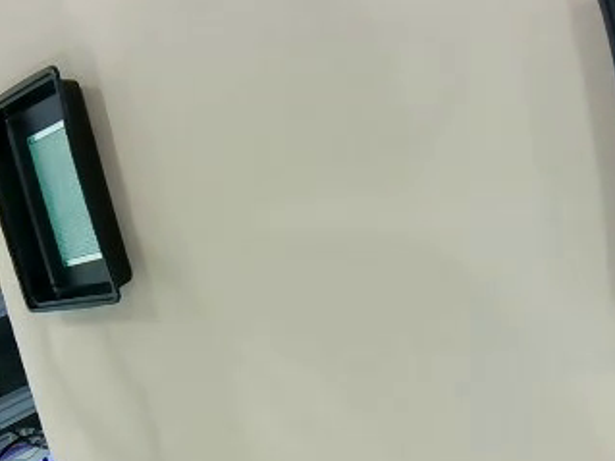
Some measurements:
Point [427, 423] lies at roughly 41.9 cm from the camera.
Looking through the camera, point [290, 448] is about 48.9 cm away.
Comparing how far point [10, 244] and point [577, 107] are from the camera, the farther is point [10, 244].
Straight-line distance, point [506, 97] to point [363, 101]: 8.5 cm.
